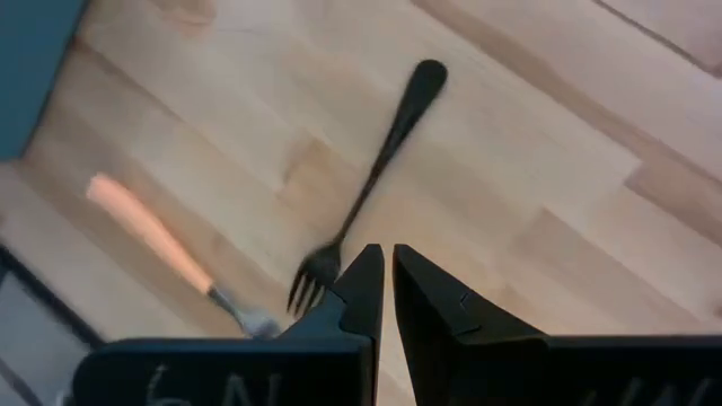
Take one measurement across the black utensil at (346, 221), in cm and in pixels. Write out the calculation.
Physical size ≈ 17.0 cm
Opposite edges: (294, 312), (439, 64)
Size in pixels = √((439 - 294)² + (312 - 64)²) = 287 px
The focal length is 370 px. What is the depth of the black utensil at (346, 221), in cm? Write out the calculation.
Depth = focal length · physical size / size in pixels = 370 · 17.0 / 287 = 21.9 cm
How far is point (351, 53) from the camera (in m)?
0.202
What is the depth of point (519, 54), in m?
0.179
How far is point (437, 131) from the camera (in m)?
0.195
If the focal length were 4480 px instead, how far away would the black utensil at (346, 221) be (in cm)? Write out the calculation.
Depth = focal length · physical size / size in pixels = 4480 · 17.0 / 287 = 265.4 cm
